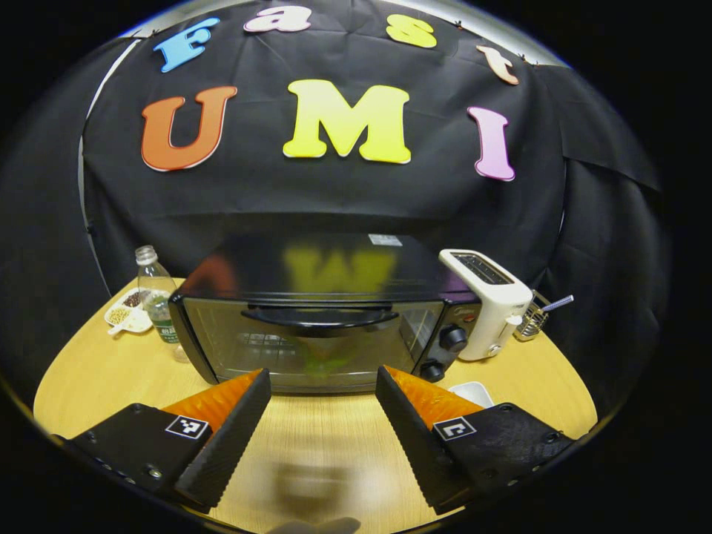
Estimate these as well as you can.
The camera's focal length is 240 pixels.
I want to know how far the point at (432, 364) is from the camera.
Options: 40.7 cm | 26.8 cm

26.8 cm

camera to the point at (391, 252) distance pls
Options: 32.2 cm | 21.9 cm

32.2 cm

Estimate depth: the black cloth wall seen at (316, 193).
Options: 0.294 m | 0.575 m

0.575 m

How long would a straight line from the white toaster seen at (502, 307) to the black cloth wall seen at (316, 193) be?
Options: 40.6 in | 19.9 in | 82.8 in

19.9 in

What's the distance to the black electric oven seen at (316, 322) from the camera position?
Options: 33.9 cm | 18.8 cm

18.8 cm

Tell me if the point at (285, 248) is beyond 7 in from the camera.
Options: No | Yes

Yes

